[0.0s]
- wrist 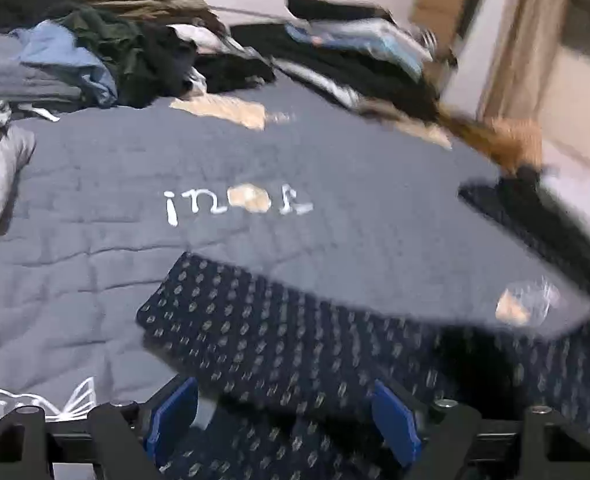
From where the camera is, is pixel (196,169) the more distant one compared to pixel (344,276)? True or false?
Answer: true
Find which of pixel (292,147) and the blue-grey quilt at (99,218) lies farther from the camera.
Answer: pixel (292,147)
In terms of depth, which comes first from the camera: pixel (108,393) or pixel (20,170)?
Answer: pixel (108,393)
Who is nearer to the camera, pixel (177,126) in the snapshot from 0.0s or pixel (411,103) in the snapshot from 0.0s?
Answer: pixel (177,126) in the snapshot from 0.0s
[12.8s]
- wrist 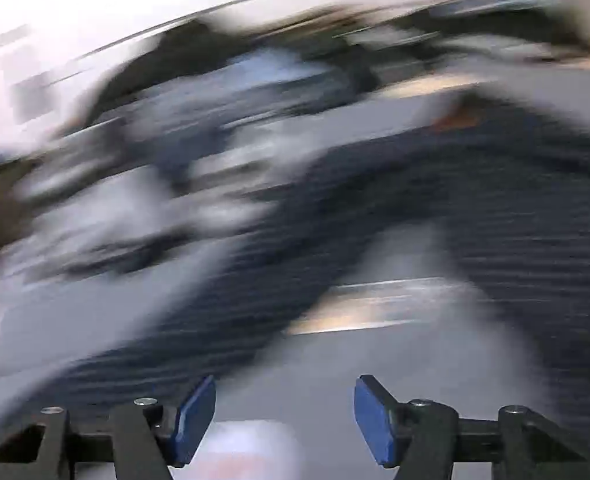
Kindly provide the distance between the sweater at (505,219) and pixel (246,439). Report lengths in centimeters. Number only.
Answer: 29.3
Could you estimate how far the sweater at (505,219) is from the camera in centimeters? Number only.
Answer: 37.1
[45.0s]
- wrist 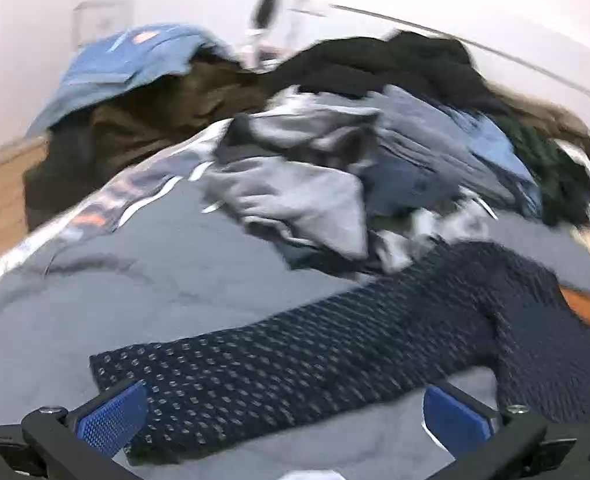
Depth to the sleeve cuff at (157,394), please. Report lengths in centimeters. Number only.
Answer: 30.6
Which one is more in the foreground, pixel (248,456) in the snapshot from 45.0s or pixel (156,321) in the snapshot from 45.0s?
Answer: pixel (248,456) in the snapshot from 45.0s
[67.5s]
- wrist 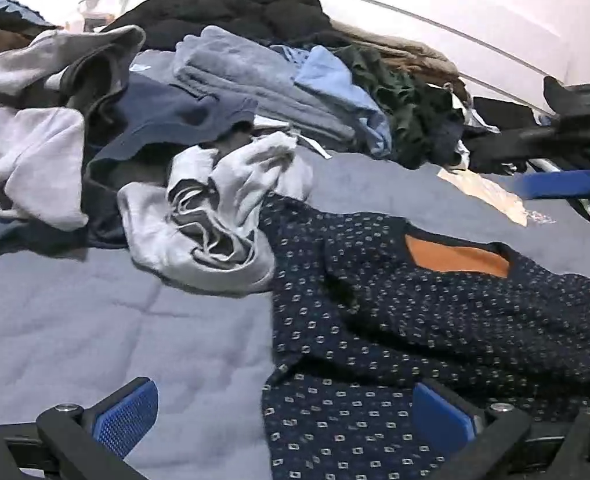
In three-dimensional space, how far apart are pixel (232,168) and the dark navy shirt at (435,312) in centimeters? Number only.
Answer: 21.2
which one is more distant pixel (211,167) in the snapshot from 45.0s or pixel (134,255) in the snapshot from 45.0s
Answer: pixel (211,167) in the snapshot from 45.0s
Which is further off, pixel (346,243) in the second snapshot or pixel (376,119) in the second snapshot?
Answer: pixel (376,119) in the second snapshot
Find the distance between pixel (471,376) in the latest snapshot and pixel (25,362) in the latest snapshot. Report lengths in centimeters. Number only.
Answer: 29.9
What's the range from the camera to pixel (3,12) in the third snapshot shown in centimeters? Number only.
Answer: 124.2
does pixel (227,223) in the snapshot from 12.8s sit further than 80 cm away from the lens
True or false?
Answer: false
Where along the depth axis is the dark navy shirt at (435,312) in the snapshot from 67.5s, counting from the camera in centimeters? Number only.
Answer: 34.0
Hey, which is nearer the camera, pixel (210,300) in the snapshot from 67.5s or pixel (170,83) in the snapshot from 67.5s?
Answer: pixel (210,300) in the snapshot from 67.5s
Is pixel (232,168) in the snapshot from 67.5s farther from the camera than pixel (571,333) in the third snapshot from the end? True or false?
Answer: true
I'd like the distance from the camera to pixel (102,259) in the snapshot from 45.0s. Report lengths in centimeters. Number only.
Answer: 43.0
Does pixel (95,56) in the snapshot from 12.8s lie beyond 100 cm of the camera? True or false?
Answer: true
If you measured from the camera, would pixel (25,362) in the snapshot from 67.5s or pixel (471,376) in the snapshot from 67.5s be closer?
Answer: pixel (25,362) in the snapshot from 67.5s
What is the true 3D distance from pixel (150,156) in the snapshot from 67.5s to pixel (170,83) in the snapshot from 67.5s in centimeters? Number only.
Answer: 28.9
